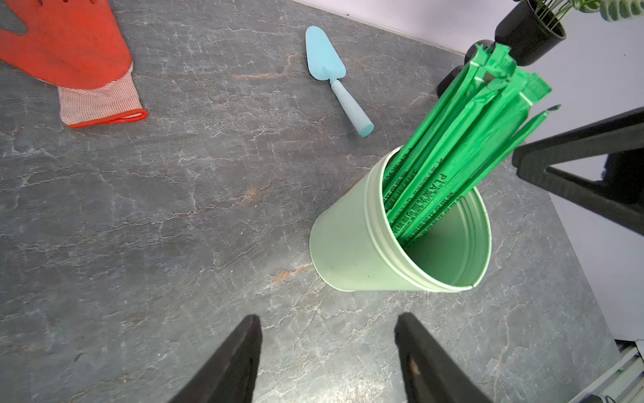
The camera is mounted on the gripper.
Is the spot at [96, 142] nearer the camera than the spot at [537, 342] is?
yes
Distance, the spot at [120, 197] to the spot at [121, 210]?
0.5 in
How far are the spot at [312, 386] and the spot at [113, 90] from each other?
14.8 in
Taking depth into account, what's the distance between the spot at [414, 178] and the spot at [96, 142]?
12.4 in
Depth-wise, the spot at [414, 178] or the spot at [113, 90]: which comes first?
the spot at [414, 178]
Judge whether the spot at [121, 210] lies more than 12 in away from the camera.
no
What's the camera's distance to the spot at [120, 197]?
9.0 in
